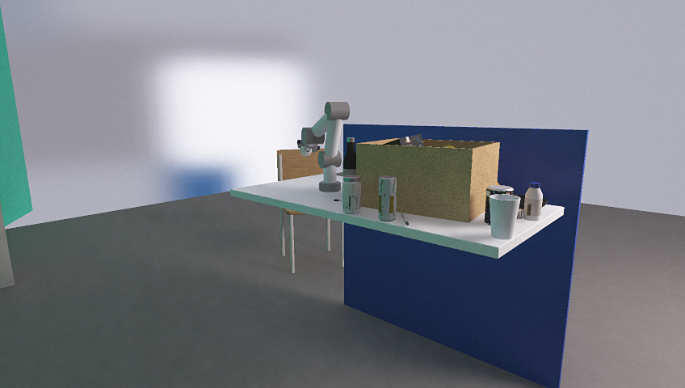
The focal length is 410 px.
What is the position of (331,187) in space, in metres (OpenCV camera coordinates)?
(-0.045, -0.025, 1.699)

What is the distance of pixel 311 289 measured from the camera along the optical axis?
269.4 cm

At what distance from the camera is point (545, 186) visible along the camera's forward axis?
162.1cm

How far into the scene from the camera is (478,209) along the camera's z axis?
1309mm

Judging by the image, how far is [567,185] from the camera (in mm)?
1568

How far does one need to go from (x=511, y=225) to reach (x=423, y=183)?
31.5 centimetres

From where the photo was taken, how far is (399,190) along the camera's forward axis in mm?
1349

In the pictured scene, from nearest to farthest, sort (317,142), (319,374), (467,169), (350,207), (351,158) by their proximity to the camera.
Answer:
(467,169)
(350,207)
(351,158)
(317,142)
(319,374)

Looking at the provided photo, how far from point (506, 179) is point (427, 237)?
2.456ft

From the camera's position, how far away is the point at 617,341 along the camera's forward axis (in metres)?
2.079

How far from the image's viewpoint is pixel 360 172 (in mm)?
1424

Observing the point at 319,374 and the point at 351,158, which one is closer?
the point at 351,158

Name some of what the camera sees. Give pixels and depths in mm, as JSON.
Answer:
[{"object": "can", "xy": [387, 198], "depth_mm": 1236}, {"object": "jar", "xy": [351, 194], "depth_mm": 1325}, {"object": "bottle", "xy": [533, 202], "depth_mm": 1241}, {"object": "cup", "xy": [503, 215], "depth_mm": 1056}]

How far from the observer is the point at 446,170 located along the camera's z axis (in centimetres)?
124.7

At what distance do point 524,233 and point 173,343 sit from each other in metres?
1.773

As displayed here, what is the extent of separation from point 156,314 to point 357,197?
5.516ft

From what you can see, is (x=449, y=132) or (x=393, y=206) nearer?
(x=393, y=206)

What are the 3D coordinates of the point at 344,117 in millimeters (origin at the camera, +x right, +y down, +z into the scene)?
(8, -296, 1601)
